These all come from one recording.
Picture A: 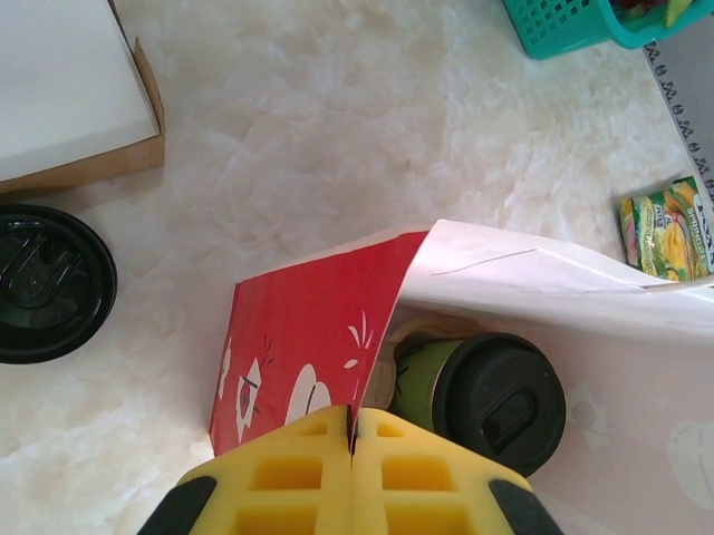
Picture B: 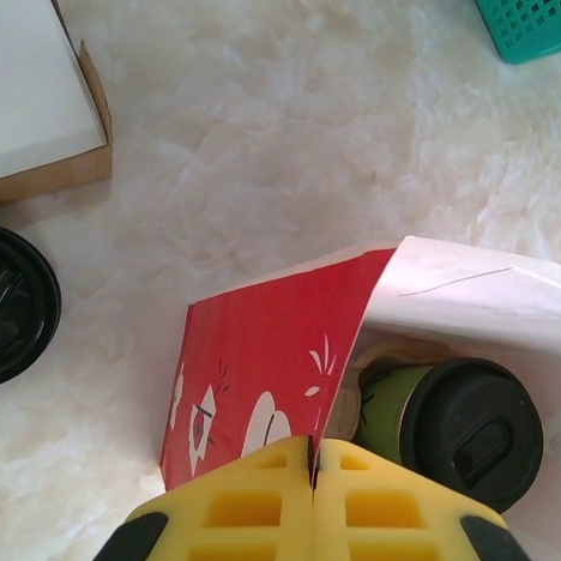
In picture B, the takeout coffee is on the right.
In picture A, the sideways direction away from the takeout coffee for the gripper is left.
